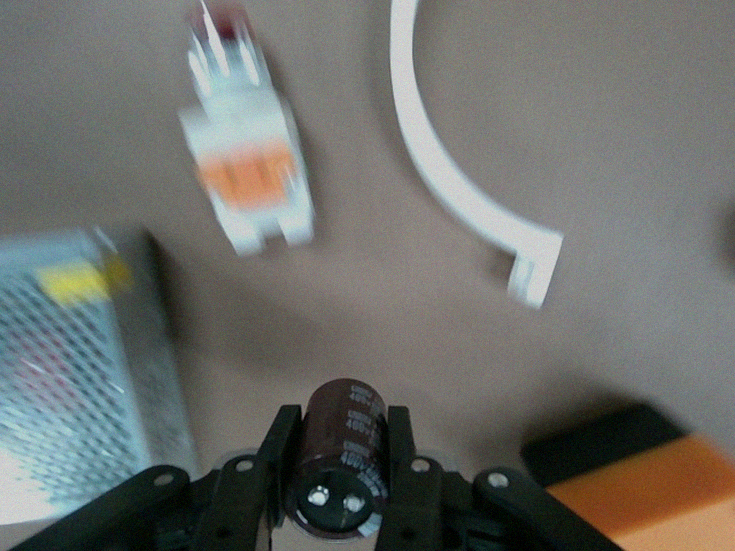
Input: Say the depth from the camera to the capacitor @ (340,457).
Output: 12.1 cm
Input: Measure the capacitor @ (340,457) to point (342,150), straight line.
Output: 12.3 cm
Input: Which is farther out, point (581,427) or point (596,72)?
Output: point (581,427)
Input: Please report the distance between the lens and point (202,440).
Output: 21.8 cm
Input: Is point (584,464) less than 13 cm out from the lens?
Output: no
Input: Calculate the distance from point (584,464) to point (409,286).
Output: 10.8 cm
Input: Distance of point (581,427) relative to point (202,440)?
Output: 18.5 cm
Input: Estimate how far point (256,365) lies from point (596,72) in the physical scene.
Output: 19.5 cm
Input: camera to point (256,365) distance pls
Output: 21.0 cm
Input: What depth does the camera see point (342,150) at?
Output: 18.8 cm
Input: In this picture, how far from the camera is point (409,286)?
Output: 20.1 cm
